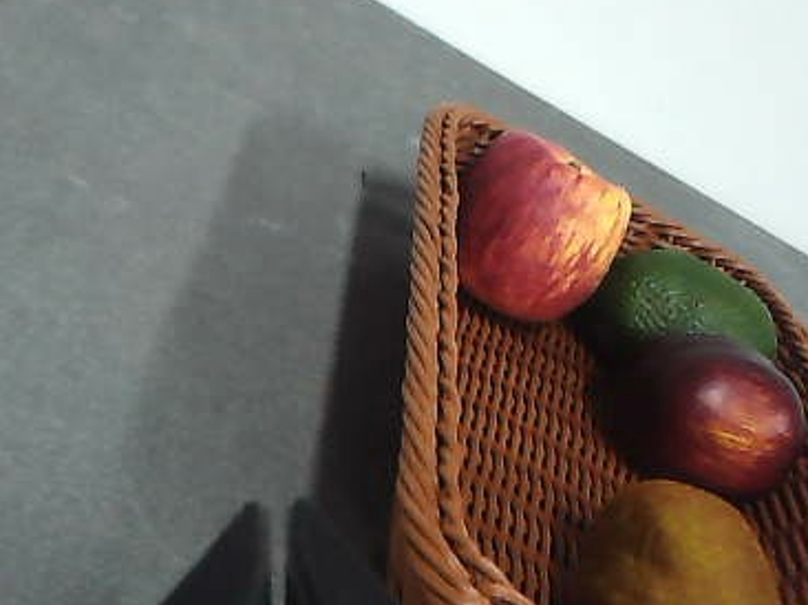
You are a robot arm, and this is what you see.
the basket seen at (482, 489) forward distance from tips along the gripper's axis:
18.1 cm
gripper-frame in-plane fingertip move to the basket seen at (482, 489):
Right: 6.5 cm, then down: 10.5 cm
